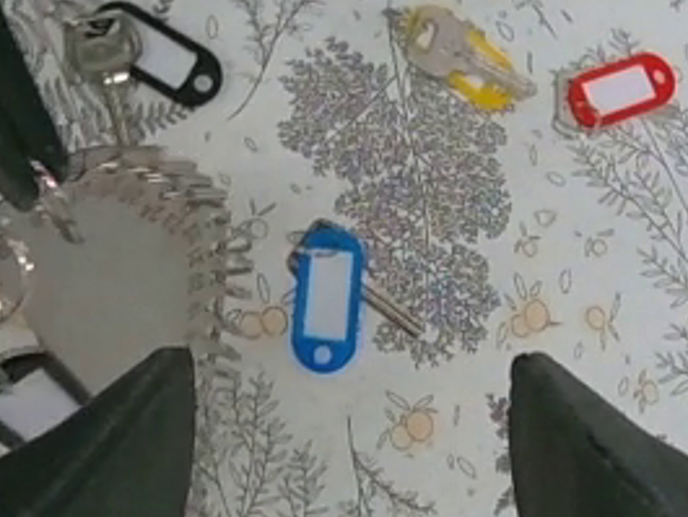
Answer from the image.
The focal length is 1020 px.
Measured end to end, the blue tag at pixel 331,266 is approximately 0.048m.
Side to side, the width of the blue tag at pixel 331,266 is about 0.022m.
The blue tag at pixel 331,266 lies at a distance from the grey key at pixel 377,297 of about 0.019m.
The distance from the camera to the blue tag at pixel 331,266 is 0.346m.
